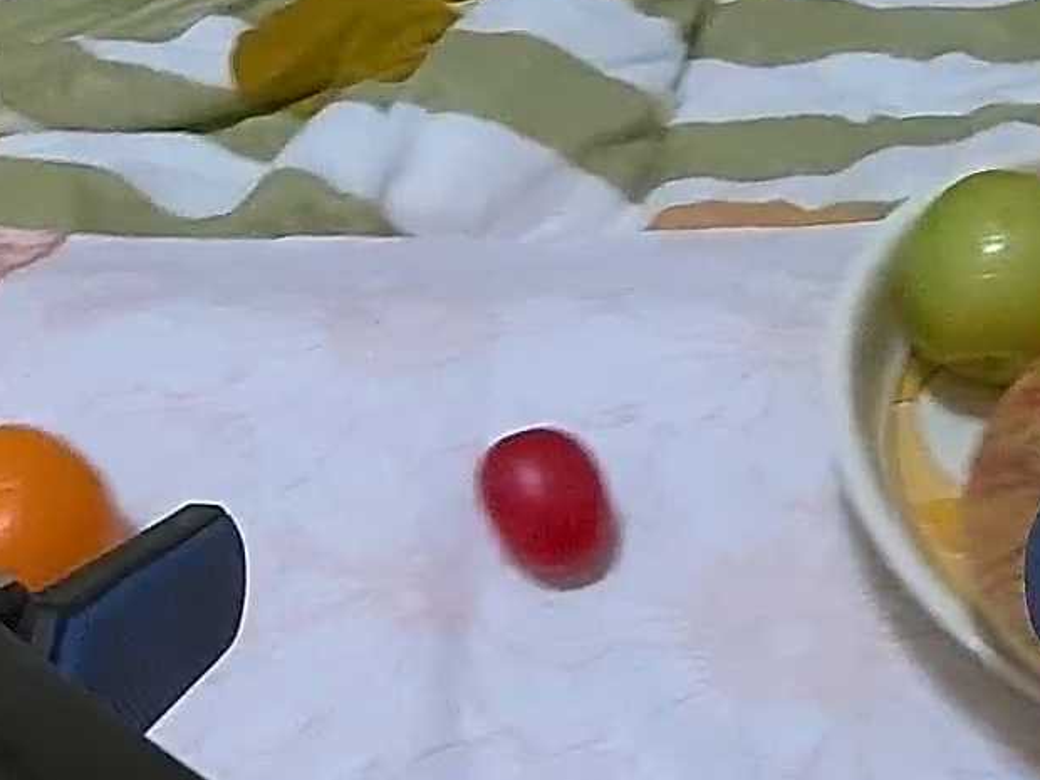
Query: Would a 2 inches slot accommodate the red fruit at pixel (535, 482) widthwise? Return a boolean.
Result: True
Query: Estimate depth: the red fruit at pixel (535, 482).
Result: 11.3 inches.
